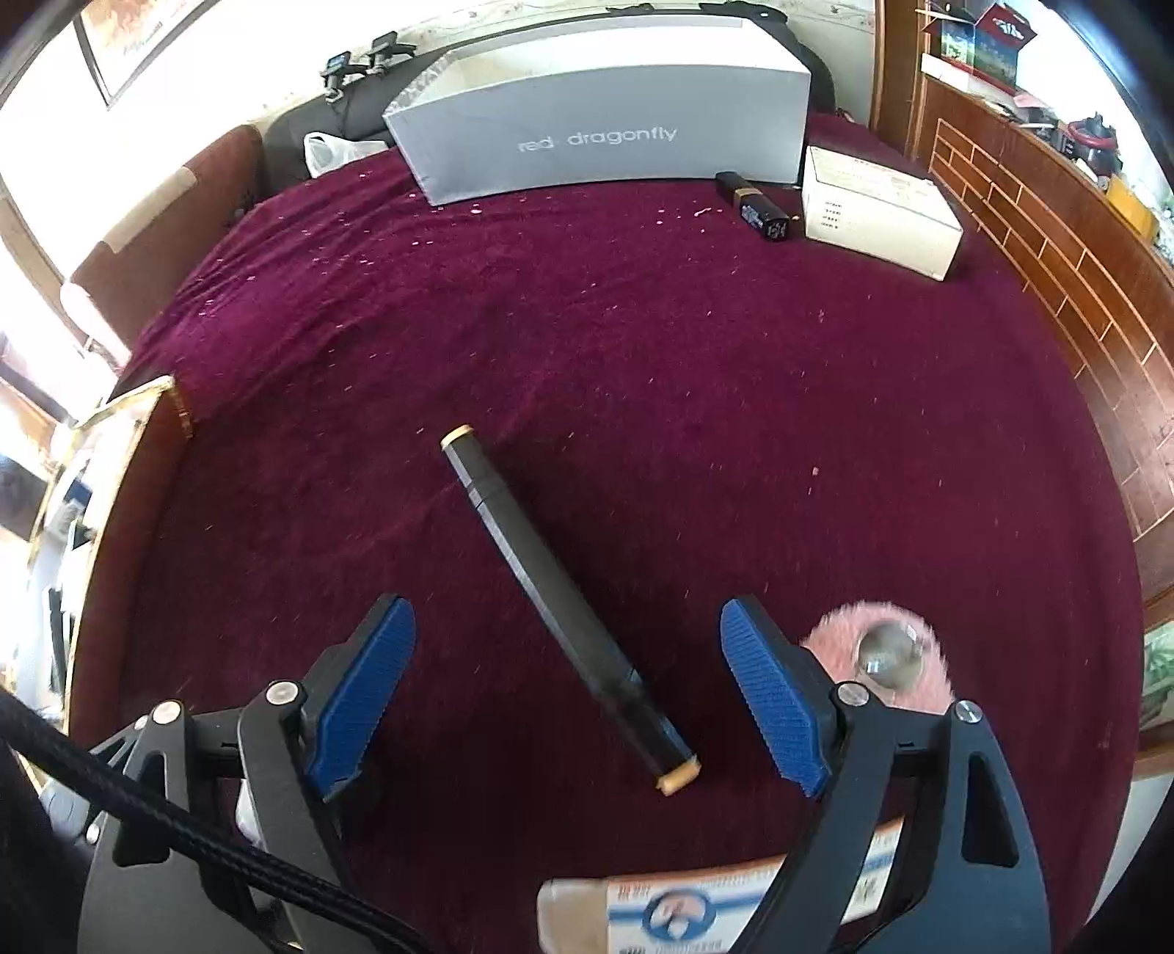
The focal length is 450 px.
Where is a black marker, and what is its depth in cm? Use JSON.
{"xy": [557, 609], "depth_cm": 12.9}
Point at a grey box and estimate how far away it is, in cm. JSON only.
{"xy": [602, 139], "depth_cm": 23.9}
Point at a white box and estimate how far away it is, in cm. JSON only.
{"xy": [881, 213], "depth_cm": 17.8}
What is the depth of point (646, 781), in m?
0.112
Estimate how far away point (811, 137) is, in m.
0.294
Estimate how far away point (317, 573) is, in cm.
16.6
